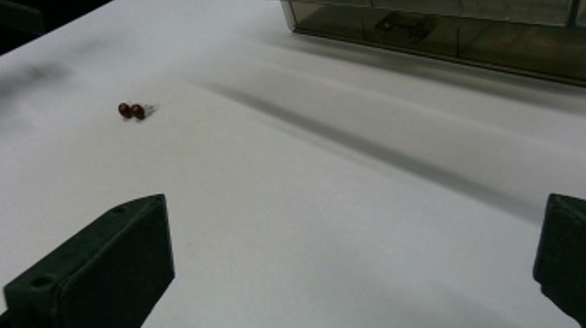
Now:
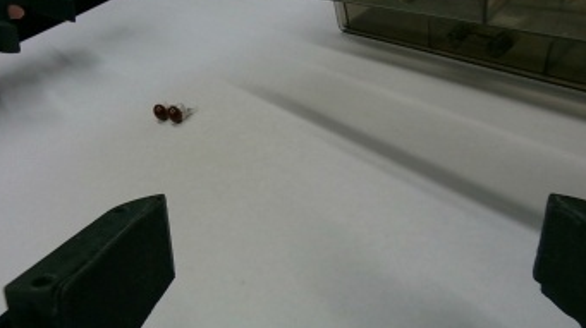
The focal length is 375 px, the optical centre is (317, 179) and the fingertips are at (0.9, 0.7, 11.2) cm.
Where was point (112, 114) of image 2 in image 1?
[81, 116]
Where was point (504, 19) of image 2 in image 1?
[395, 3]
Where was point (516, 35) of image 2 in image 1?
[431, 24]
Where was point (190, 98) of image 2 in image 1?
[153, 97]
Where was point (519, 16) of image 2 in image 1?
[412, 0]
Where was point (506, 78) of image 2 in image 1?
[428, 62]
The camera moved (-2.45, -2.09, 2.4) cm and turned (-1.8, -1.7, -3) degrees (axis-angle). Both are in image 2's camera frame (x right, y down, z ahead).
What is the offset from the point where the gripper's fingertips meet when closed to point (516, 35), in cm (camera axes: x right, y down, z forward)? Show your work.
Same point in image 1: (431, 24)
Lens distortion: small
Without the rotation = (431, 24) rotated by (1.8, 1.7, 3) degrees = (453, 15)
Shift in x = 453 - 516 = -63 px
Pixels from centre = 453 - 317 = 136 px
Depth = (focal length * move right - pixels from centre * move ahead) / shift = (375 * (-2.45) - 136 * 2.4) / (-63) = (-918.75 - 326.4) / (-63) = -1245.15 / (-63) = 19.8 cm
Right of the camera ~ 10.7 cm
Down from the camera ~ -7.7 cm
Offset = (right, down, depth) - fingertips = (10.7, -7.7, 19.8) - (0.9, 0.7, 11.2) = (9.8, -8.4, 8.6) cm
Between the fingers? no
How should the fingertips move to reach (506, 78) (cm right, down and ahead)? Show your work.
Same point in image 1: (428, 62)
Lens distortion: small
Without the rotation = (428, 62) rotated by (1.8, 1.7, 3) degrees = (448, 54)
Shift in x = 448 - 506 = -58 px
Pixels from centre = 448 - 317 = 131 px
Depth = (focal length * move right - pixels from centre * move ahead) / shift = (375 * (-2.45) - 131 * 2.4) / (-58) = (-918.75 - 314.4) / (-58) = -1233.15 / (-58) = 21.3 cm
Right of the camera = (x - centre x) * depth / focal length = (506 - 317) * 21.3 / 375 = 10.7 cm
Down from the camera = (y - centre y) * depth / focal length = (78 - 179) * 21.3 / 375 = -5.7 cm
Offset = (right, down, depth) - fingertips = (10.7, -5.7, 21.3) - (0.9, 0.7, 11.2) = (9.8, -6.4, 10.1) cm
Between the fingers? no
